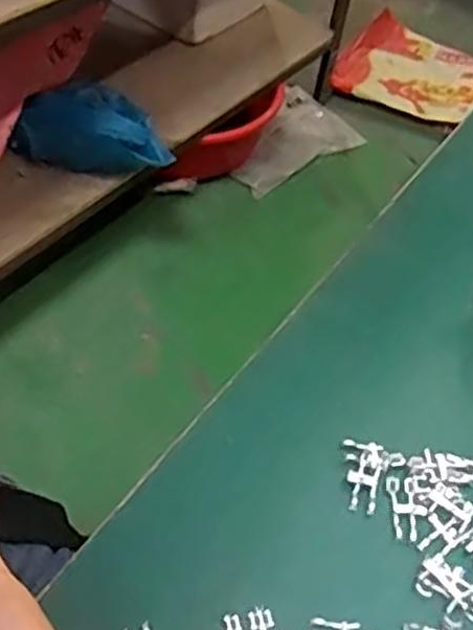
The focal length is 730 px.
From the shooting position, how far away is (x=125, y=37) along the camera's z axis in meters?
1.549

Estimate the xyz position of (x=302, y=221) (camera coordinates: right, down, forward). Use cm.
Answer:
(14.0, -19.9, 153.8)

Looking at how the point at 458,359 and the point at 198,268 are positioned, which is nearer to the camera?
the point at 458,359

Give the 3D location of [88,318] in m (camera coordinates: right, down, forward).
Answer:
(-0.274, 0.006, 1.347)

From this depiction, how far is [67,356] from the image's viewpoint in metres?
1.274

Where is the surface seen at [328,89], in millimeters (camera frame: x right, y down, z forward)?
(233, -575, 1839)

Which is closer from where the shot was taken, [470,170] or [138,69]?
[470,170]

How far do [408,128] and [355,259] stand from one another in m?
1.353

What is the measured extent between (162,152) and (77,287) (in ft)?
1.110

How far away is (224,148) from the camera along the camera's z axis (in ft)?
5.329

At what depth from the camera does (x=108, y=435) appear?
1.169 metres

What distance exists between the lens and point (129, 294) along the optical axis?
4.571ft

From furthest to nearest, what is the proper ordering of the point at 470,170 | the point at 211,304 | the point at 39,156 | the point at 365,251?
1. the point at 211,304
2. the point at 39,156
3. the point at 470,170
4. the point at 365,251

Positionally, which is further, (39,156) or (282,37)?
(282,37)

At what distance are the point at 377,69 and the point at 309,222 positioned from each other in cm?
61.5

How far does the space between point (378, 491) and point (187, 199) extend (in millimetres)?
1216

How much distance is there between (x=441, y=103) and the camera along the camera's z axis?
1816mm

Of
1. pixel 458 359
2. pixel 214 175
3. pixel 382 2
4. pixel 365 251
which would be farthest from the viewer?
pixel 382 2

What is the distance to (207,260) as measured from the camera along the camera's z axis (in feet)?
4.819

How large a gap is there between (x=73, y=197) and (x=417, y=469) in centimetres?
95.8

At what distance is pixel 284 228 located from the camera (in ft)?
5.015

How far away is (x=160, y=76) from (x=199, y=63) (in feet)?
0.397

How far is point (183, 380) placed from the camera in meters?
1.263
